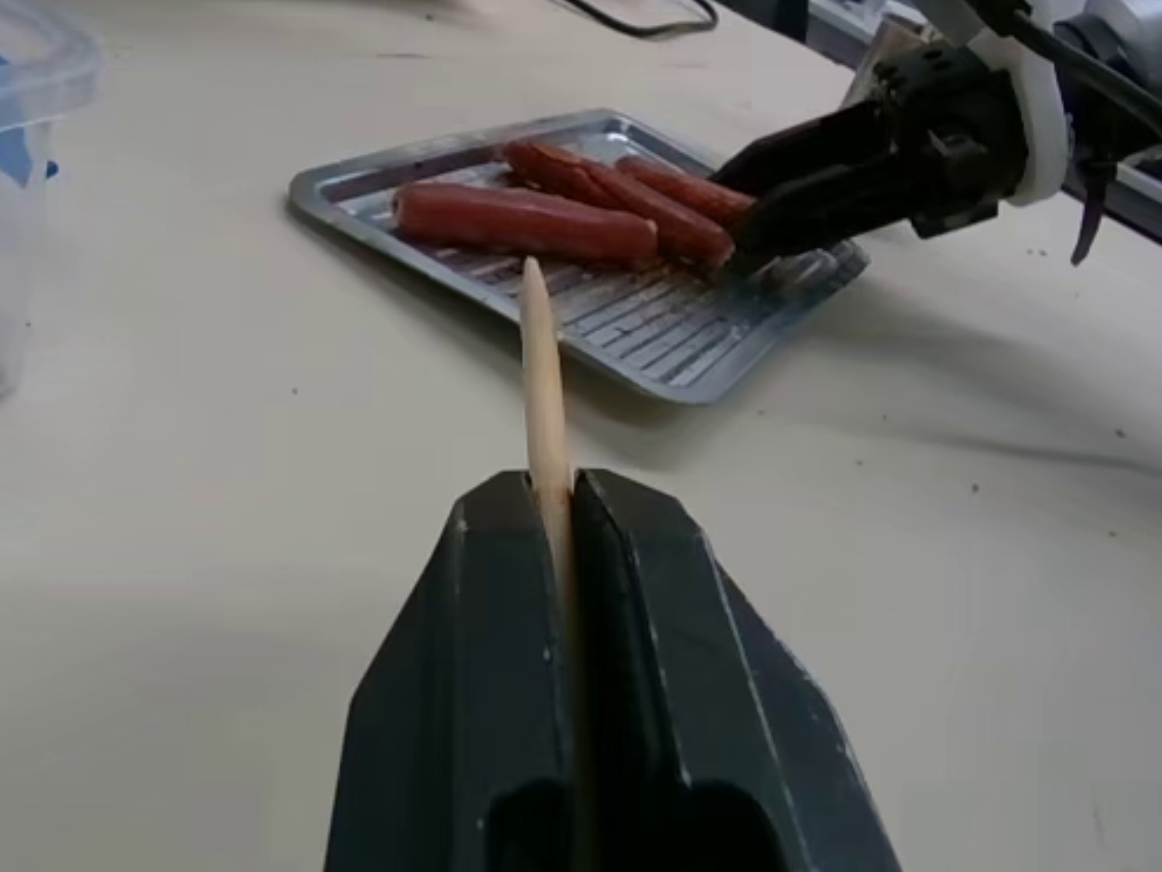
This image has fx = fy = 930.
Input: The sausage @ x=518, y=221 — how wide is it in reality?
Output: 0.021 m wide.
